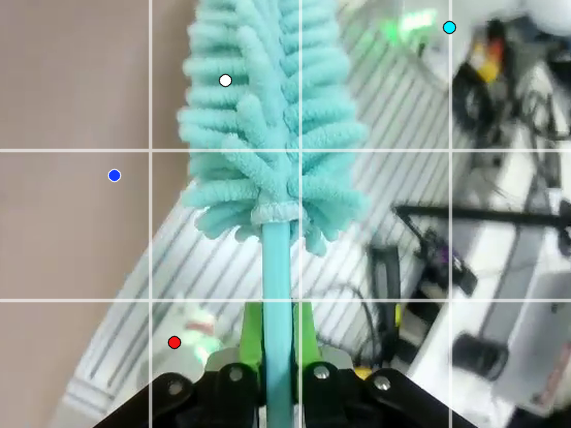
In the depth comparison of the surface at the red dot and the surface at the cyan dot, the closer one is the surface at the red dot.
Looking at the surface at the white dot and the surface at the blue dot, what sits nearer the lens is the surface at the white dot.
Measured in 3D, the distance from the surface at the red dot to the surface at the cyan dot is 726 mm.
